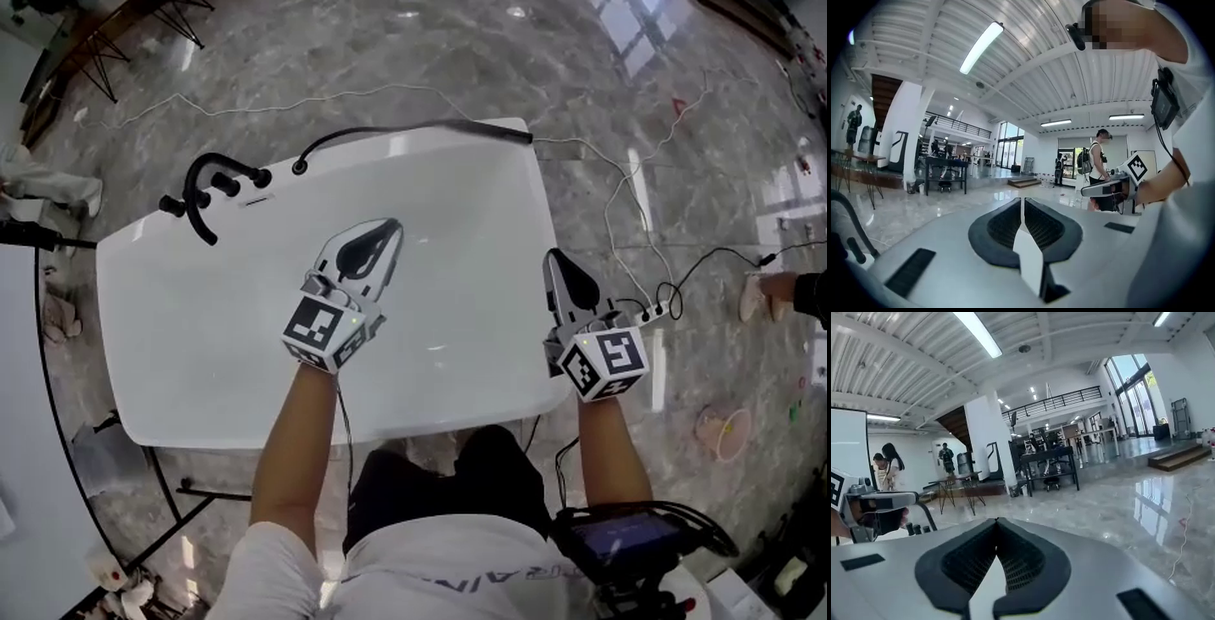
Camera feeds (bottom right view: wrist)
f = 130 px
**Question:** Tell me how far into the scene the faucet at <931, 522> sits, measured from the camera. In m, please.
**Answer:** approximately 0.574 meters

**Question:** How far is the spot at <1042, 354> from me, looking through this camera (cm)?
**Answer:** approximately 231.5 centimeters

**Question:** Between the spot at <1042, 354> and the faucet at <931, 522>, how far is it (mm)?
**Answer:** approximately 3429 millimeters

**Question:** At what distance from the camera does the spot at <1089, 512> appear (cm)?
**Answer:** approximately 171.5 centimeters

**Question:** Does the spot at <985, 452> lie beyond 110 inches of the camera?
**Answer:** yes

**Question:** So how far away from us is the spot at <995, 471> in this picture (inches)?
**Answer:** approximately 140.2 inches

